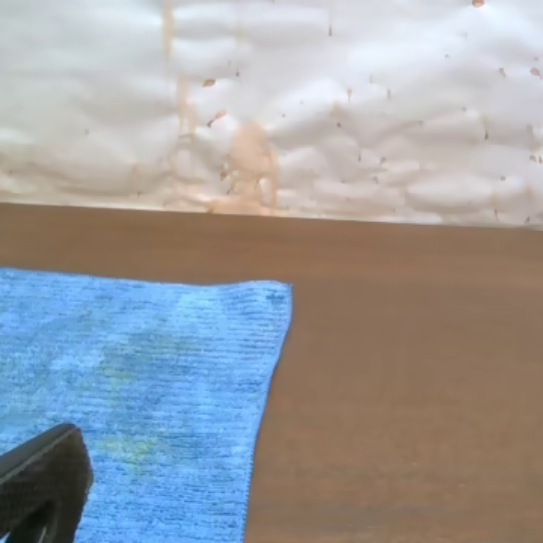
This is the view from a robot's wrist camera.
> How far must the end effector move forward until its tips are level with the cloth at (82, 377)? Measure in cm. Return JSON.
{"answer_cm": 19.7}
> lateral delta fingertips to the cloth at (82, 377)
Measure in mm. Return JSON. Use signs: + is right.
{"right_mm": -178}
